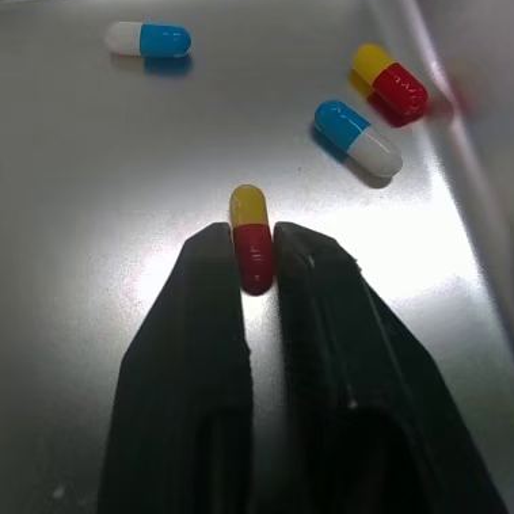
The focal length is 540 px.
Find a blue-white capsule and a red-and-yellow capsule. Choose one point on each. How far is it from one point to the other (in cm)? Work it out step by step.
Blue-white capsule: pixel (129, 38), depth ~ 11.8 cm
Red-and-yellow capsule: pixel (403, 92), depth ~ 11.1 cm
Difference in the image plane ~ 5.9 cm
Depth difference = 11.8 - 11.1 = 0.7 cm
Straight-line distance = sqrt(difference in the image plane**2 + depth difference**2) = sqrt(5.9**2 + 0.7**2) = 5.9 cm
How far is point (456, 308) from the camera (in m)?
0.097
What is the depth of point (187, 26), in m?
0.126
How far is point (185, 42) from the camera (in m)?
0.117
